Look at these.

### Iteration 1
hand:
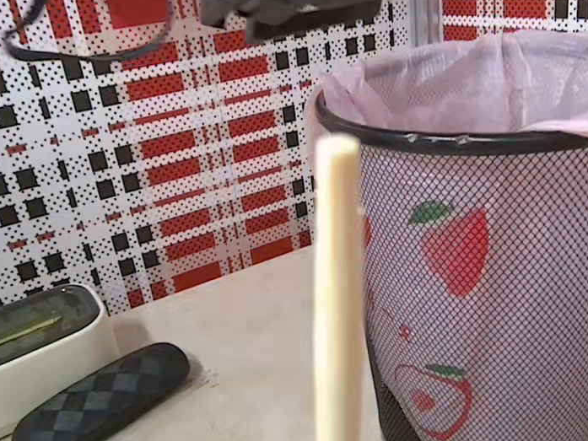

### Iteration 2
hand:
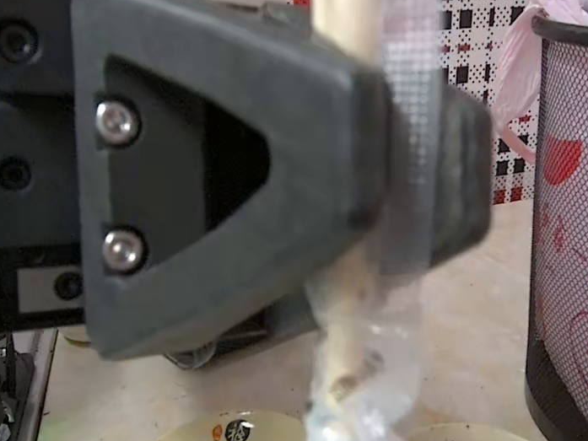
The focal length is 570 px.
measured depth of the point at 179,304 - 9.2 centimeters
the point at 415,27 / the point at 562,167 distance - 31.2 centimeters
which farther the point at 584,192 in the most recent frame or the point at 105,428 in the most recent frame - the point at 105,428 in the most recent frame
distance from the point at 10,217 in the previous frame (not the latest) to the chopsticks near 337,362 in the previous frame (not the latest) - 70.2 centimeters
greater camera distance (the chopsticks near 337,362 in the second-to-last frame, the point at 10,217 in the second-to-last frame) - the point at 10,217 in the second-to-last frame
